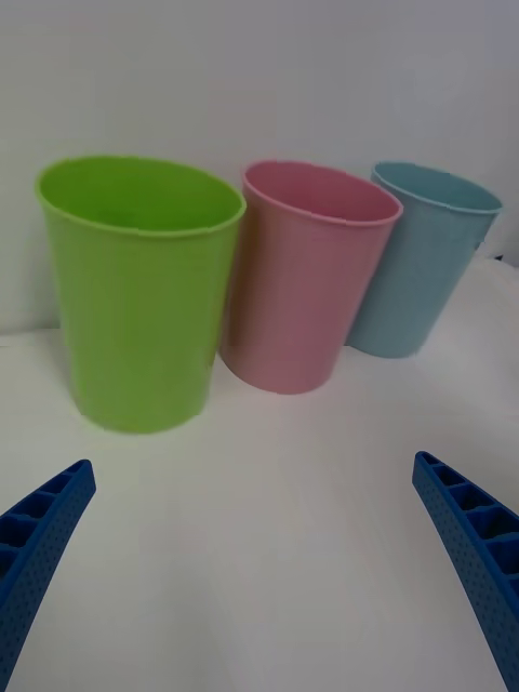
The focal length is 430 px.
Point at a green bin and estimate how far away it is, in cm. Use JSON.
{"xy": [142, 290], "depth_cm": 31.9}
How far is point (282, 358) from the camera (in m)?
0.474
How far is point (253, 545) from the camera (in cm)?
34.9
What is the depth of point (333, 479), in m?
0.417
